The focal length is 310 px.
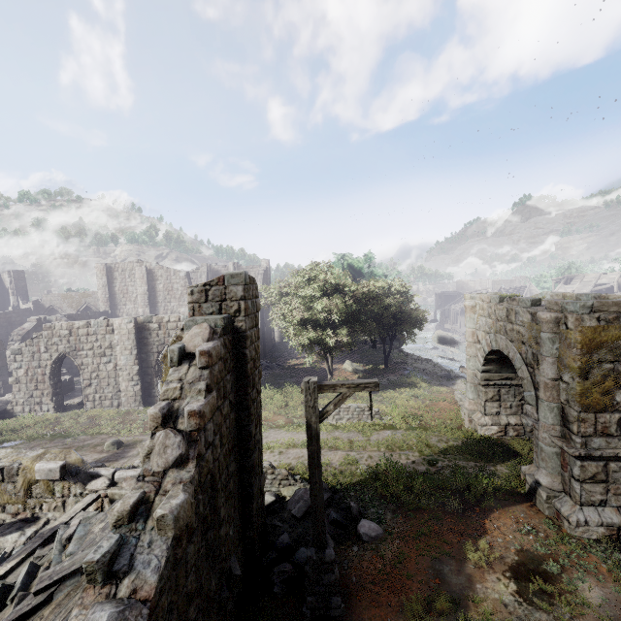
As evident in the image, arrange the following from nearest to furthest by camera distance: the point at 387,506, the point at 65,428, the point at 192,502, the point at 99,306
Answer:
the point at 192,502, the point at 387,506, the point at 65,428, the point at 99,306

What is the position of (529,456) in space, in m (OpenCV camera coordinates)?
(8.18, 5.46, 11.61)

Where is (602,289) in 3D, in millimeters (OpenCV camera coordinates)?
(48567, -3475, 51719)

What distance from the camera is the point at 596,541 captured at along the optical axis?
7707 mm

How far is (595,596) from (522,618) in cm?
177

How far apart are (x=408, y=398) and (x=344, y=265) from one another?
23.3 m

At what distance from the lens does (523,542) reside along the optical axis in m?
7.67

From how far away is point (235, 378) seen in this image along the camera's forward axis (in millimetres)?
6945

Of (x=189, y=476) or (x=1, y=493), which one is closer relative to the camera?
(x=189, y=476)

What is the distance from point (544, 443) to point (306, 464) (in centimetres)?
773

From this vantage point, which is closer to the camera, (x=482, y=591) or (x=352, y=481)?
(x=482, y=591)

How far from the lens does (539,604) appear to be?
612 cm

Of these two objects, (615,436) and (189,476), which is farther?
(615,436)

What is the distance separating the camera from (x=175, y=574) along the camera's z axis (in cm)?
380

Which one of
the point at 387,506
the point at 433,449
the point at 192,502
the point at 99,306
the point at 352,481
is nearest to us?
the point at 192,502

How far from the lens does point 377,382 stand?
6.25 metres

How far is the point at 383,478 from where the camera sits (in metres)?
10.5

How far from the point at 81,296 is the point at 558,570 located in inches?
1876

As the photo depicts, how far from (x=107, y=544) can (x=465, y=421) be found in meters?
14.8

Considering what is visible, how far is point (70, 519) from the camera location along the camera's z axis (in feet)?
21.9

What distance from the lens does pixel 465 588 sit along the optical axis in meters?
6.61

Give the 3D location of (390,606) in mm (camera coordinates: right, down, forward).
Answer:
(1639, 6067, 6355)

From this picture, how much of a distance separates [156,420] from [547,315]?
9651mm
